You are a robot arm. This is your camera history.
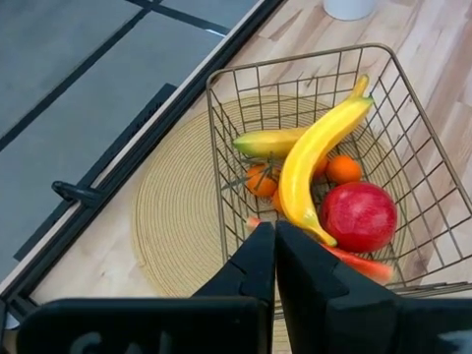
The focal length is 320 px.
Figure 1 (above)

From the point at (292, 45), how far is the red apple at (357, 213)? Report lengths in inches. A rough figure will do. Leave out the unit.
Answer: 14
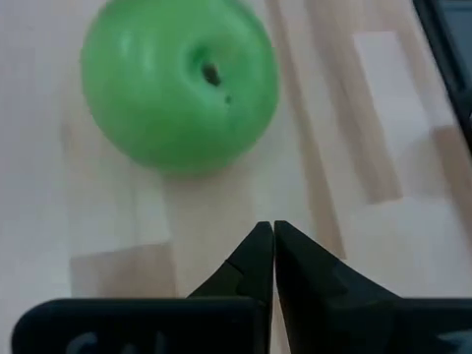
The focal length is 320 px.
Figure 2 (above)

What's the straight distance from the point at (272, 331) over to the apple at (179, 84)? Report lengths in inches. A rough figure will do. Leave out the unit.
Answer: 5
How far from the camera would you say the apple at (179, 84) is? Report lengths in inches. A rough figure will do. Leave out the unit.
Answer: 4
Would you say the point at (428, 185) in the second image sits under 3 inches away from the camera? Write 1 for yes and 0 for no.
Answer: 0
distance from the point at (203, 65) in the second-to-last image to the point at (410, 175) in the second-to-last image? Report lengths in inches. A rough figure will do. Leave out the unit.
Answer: 15
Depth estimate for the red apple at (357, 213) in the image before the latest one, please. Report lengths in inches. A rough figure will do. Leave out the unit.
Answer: 13
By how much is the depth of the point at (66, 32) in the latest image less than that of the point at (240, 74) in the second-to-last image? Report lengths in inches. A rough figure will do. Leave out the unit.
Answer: 15
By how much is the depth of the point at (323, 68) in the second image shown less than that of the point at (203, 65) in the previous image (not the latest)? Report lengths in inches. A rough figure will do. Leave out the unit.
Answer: 14
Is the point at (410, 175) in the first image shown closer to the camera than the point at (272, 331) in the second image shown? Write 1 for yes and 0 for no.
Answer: 0
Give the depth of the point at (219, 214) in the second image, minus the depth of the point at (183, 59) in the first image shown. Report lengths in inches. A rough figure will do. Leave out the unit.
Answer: -64
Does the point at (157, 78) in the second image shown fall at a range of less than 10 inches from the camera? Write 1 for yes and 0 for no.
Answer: 1
